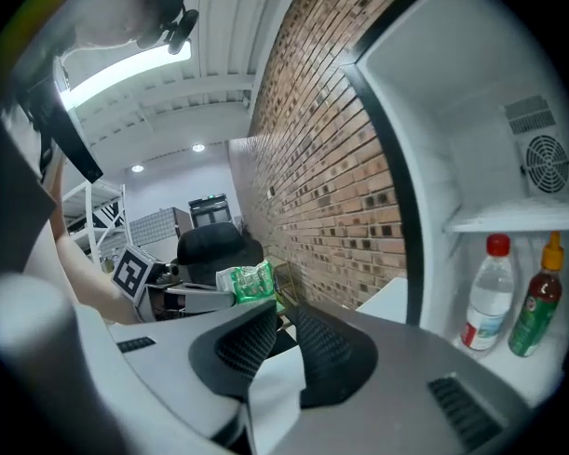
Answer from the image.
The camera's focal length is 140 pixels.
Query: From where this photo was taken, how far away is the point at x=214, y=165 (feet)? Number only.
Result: 14.1
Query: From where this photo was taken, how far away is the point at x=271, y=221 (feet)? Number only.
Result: 6.0
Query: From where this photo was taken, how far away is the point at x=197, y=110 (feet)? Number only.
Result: 4.6
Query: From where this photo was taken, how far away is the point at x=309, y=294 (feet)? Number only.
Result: 4.2
